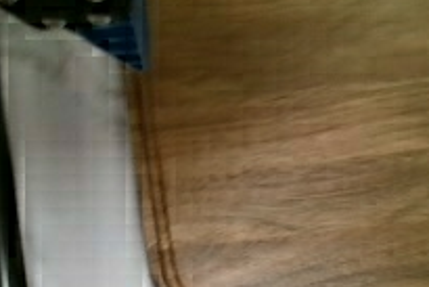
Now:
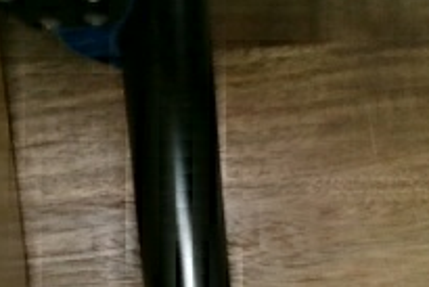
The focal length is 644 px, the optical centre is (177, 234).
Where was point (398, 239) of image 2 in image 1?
out of view
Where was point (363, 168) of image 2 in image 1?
out of view
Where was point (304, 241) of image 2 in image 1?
out of view
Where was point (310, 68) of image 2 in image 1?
out of view
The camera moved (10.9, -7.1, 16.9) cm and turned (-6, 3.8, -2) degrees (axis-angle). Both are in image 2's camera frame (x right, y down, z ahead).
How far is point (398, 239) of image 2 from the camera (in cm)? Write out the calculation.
Match in image 1: out of view, so can't triangulate
Depth by eye ≈ 22.5 cm
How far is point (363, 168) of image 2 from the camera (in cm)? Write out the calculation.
Match in image 1: out of view, so can't triangulate
Depth by eye ≈ 22.2 cm
